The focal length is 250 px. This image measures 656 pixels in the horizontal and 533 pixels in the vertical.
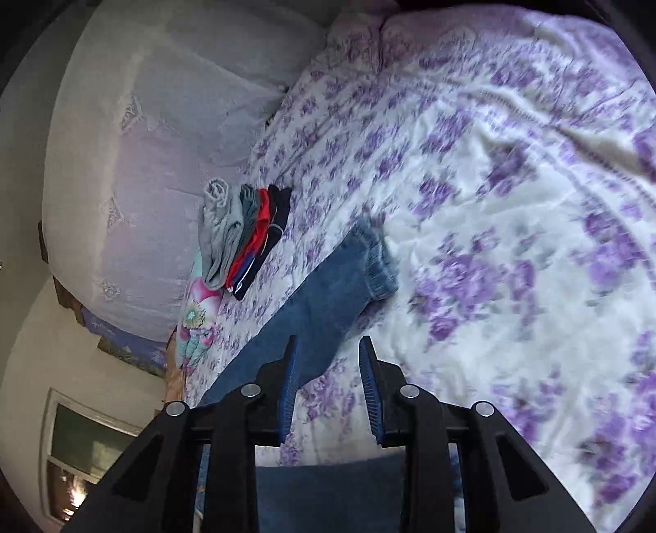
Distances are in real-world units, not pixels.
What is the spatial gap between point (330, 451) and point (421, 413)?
0.565 ft

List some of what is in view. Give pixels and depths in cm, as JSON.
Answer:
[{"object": "pale quilted headboard", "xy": [143, 163], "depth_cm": 66.6}, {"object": "purple-flowered bedspread", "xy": [492, 204], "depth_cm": 14.6}]

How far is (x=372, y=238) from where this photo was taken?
0.789 feet

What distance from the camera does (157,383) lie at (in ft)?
5.322

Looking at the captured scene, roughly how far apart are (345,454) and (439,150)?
0.293 meters

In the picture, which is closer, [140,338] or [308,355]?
[308,355]

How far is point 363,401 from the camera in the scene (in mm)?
185

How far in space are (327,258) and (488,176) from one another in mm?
193

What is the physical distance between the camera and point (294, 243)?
0.452m

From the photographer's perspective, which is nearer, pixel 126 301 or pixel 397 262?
pixel 397 262

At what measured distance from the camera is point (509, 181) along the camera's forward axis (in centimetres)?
13.6

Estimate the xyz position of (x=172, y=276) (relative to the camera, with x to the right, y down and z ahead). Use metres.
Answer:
(-0.744, -0.019, 1.038)

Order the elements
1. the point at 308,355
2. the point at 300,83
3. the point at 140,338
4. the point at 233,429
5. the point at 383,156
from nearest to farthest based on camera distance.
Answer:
1. the point at 233,429
2. the point at 308,355
3. the point at 383,156
4. the point at 300,83
5. the point at 140,338

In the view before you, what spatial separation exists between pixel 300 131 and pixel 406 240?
528 mm

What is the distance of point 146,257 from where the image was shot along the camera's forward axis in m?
0.929

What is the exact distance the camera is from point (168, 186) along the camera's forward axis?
758 millimetres

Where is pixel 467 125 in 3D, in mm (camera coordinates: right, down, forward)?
(133, -149, 182)

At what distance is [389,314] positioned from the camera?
200 millimetres
